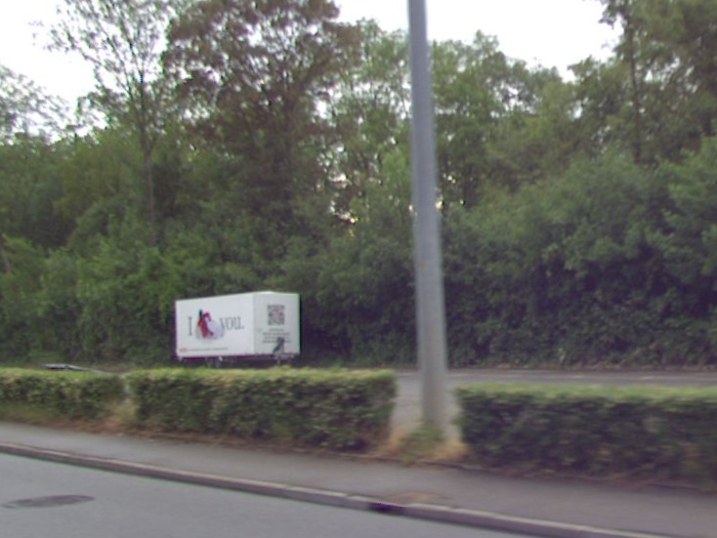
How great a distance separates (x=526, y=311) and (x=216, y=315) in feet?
48.2

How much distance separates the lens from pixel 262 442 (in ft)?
45.1

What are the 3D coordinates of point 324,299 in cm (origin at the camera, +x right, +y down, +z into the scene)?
(-126, 119, 4065)

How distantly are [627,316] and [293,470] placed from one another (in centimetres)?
1956

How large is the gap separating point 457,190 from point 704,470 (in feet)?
121

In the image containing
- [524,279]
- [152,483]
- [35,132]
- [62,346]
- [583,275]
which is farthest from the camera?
[35,132]

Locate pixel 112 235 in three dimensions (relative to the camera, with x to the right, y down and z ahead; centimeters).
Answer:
(-1198, -153, 5364)

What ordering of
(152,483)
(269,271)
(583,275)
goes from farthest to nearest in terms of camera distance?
(269,271), (583,275), (152,483)

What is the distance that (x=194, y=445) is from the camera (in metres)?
14.7

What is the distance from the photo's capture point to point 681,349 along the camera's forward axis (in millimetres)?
27461

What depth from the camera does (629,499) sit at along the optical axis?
331 inches

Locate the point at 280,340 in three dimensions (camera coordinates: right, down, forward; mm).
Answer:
(-2961, 2768, 41017)

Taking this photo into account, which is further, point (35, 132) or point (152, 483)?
point (35, 132)

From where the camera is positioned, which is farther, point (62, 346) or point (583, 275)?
point (62, 346)

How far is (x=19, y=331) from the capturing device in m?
60.4

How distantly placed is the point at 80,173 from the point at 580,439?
58.2 metres

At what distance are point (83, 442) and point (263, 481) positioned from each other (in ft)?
19.2

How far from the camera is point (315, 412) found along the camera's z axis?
42.4 feet

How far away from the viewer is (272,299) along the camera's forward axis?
41.1m

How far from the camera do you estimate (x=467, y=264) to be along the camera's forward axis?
35105 mm

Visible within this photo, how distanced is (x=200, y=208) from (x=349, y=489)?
43946mm

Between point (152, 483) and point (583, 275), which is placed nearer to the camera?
point (152, 483)

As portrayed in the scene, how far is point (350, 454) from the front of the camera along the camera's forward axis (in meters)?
12.1
